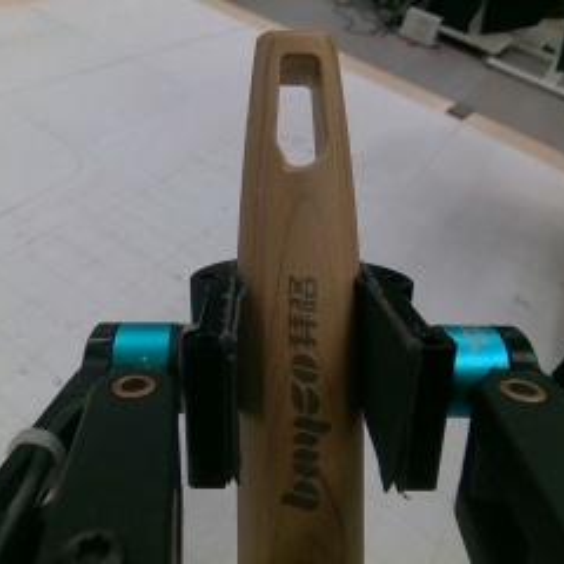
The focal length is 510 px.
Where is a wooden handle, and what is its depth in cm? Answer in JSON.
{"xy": [299, 506], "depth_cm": 8.0}
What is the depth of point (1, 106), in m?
0.330
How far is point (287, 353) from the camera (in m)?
0.080
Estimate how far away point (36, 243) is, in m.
0.250
